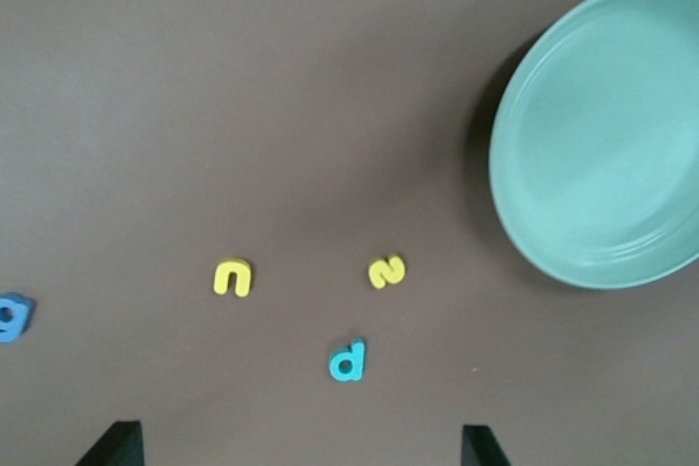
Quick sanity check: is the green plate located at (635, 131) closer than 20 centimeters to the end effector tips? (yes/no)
no
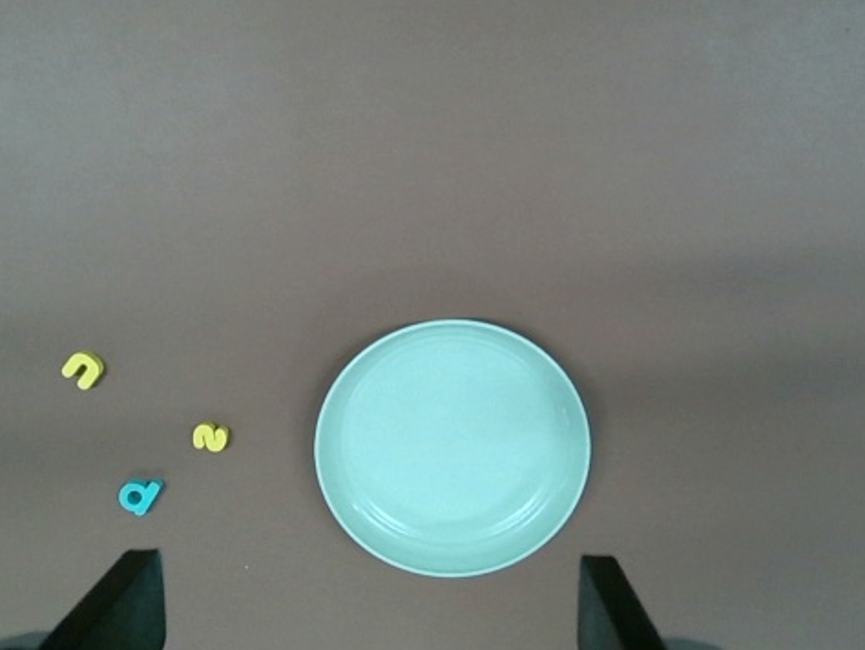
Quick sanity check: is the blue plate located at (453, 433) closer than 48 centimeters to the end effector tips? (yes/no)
yes
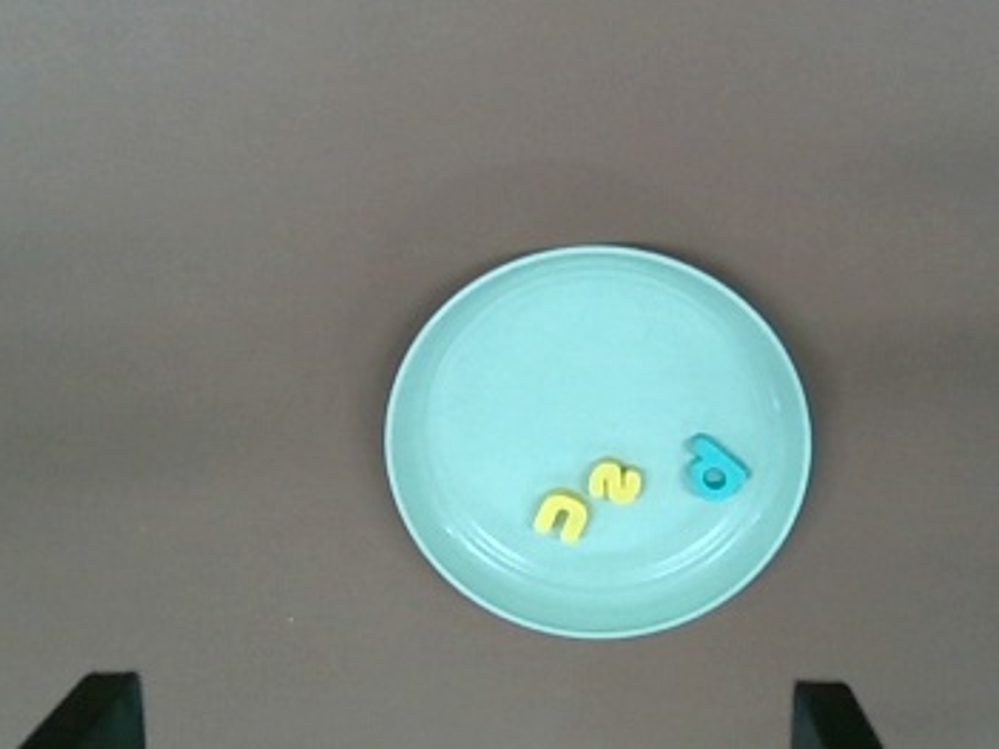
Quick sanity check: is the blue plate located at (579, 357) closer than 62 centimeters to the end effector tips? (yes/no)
yes
